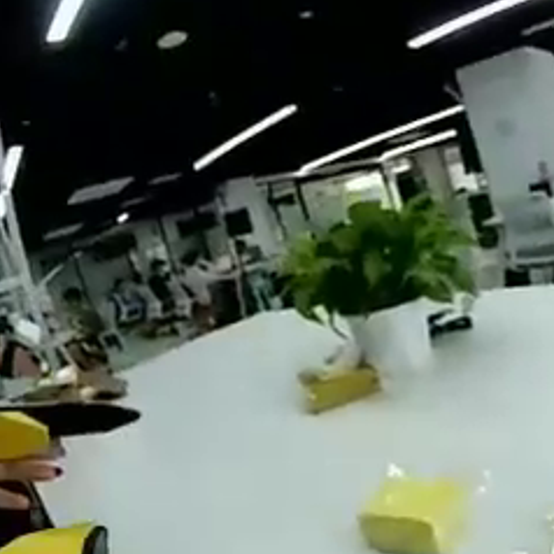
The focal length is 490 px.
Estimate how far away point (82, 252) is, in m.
5.51
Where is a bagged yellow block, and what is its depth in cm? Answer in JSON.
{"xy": [413, 520], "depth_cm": 40.9}
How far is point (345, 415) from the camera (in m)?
0.80
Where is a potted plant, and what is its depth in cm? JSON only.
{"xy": [371, 271], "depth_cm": 78.0}
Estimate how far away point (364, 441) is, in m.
0.69
